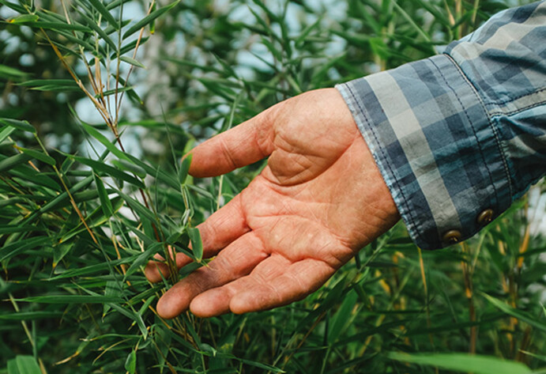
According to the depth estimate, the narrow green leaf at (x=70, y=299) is 48.7 centimeters from the camera.
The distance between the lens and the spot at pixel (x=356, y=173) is 58.9 centimeters.
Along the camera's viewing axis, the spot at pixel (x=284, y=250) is 59.8 centimeters out.
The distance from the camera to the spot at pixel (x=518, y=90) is 56.8 centimeters.
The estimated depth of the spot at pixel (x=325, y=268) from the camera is 57.6 centimeters.
